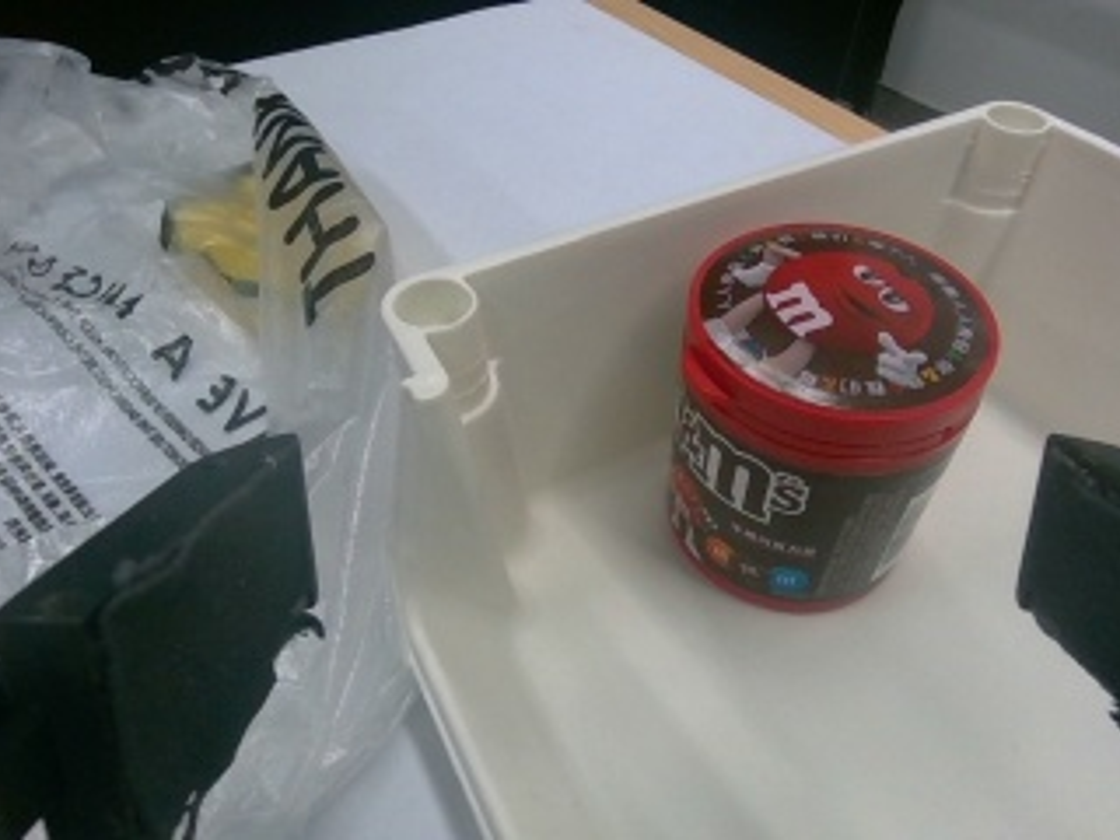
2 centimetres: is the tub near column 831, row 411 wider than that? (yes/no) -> yes
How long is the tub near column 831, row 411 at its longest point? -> 9 centimetres
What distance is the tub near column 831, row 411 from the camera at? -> 14 centimetres
